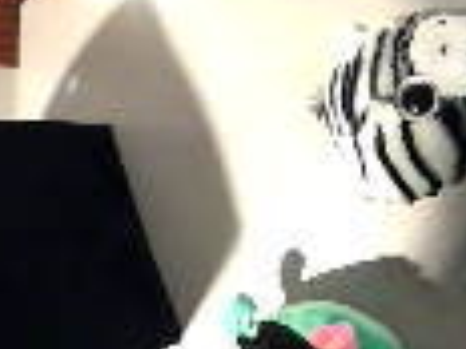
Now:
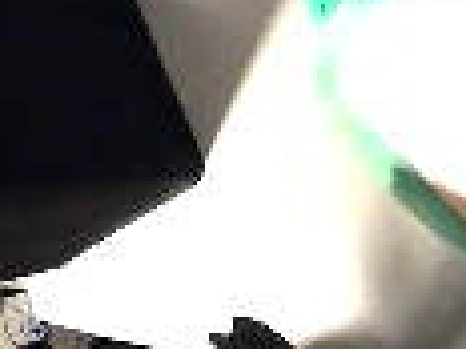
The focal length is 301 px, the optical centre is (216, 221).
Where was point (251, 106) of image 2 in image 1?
[209, 312]
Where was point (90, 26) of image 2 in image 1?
[96, 256]
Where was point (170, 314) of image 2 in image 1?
out of view
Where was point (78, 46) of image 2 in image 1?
[91, 284]
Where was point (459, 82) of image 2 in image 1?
out of view
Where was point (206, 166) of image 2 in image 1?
[184, 335]
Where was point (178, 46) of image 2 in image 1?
[162, 246]
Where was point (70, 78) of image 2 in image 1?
[91, 318]
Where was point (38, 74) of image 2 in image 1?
[73, 327]
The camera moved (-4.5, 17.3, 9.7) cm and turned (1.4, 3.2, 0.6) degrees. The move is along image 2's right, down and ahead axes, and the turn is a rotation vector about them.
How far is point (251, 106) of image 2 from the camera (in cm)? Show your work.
Match in image 1: (209, 312)
Lens distortion: too large to triangulate
Depth: about 19.0 cm
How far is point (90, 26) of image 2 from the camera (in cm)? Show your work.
Match in image 1: (96, 256)
Lens distortion: too large to triangulate
Depth: about 17.2 cm
